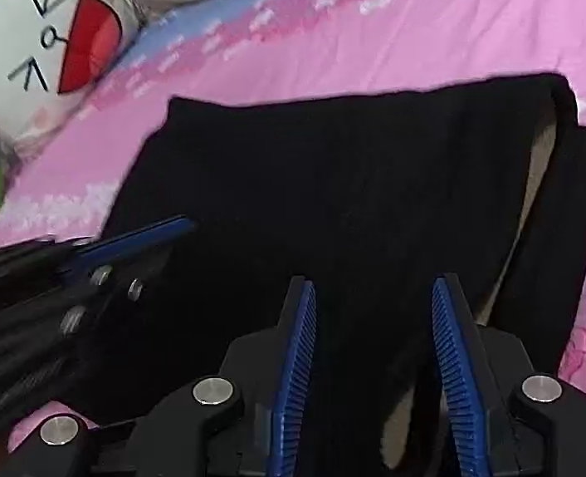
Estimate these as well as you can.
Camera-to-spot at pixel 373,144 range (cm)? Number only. 21.4
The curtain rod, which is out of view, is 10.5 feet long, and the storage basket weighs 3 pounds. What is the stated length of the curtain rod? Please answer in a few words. 10.5 feet
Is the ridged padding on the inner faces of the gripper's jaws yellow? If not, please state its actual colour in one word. Blue
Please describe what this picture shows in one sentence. A black piece of fabric, apparently a garment, lies on a mostly pink bed sheet in front of a gripper, with part of a white pillow bearing a drawn design at the upper left.
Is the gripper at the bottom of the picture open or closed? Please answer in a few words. The gripper is open.
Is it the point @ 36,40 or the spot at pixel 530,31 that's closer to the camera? spot at pixel 530,31
